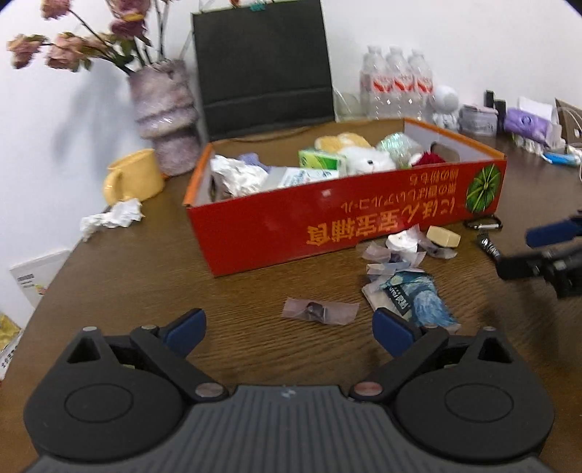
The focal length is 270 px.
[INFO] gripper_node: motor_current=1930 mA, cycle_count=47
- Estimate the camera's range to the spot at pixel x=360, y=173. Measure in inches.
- 12.0 inches.
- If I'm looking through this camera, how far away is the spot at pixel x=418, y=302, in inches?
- 6.0 inches.
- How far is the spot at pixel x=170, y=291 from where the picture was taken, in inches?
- 9.0 inches.
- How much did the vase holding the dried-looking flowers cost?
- Can't tell from the photo.
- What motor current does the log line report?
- The log line reports a motor current of 1930 mA.
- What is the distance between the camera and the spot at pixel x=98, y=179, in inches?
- 23.1 inches.
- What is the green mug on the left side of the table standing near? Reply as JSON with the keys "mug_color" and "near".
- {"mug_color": "yellow, not green", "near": "a crumpled white tissue or cloth"}
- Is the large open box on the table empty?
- No, it has a variety of items inside it.
